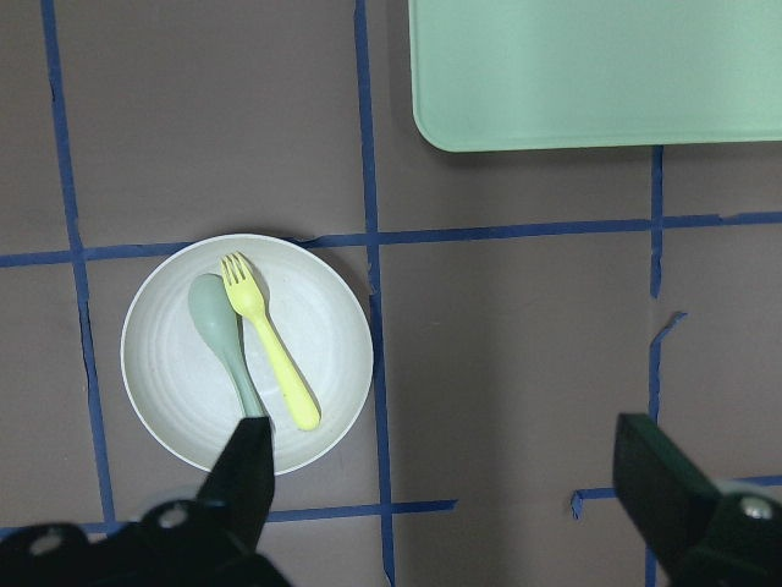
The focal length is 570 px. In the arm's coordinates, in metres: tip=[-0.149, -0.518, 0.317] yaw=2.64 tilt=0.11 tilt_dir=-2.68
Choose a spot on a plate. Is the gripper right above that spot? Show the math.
Plate: at (177, 384)
Where the gripper would land: (399, 293)
Offset right in the picture ≈ -0.187 m
Offset up in the picture ≈ -0.072 m
Picture right, in the arm's axes = (cos(yaw), sin(yaw)) = (cos(2.64), sin(2.64)) = (-0.877, 0.481)
Picture up, in the arm's axes = (-sin(yaw), cos(yaw)) = (-0.481, -0.877)
Move = offset right · picture right + offset up · picture up = -0.187 · (-0.877, 0.481) + (-0.072) · (-0.481, -0.877) = (0.199, -0.027) m
Goal = tip + move = (-0.149, -0.518) + (0.199, -0.027) = (0.050, -0.545) m
Distance to move = √(0.199² + (-0.027)²) = 0.201 m
Lined up (within 0.02 m)? 0.201 ≥ 0.02, so no
